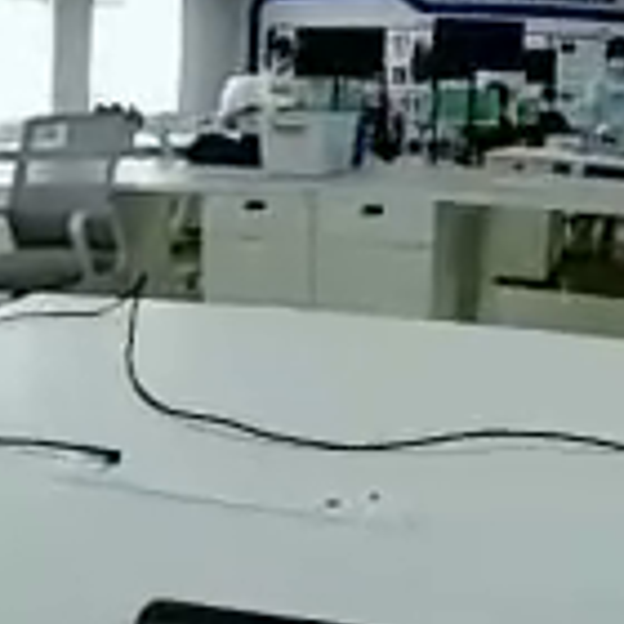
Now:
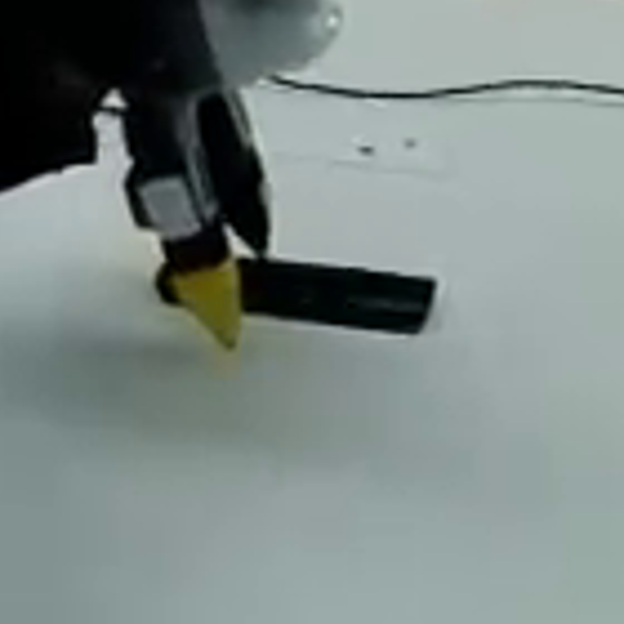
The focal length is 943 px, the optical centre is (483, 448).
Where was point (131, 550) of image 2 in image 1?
out of view
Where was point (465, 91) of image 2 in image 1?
[424, 440]
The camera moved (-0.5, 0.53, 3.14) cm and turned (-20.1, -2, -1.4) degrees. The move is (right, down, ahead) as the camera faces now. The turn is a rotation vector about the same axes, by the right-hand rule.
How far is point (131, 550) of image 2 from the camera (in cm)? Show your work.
Same point in image 1: out of view, so can't triangulate
Depth by eye: about 34.5 cm
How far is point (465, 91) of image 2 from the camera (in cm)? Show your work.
Same point in image 1: (424, 440)
Lens distortion: too large to triangulate
Depth by eye: about 73.1 cm
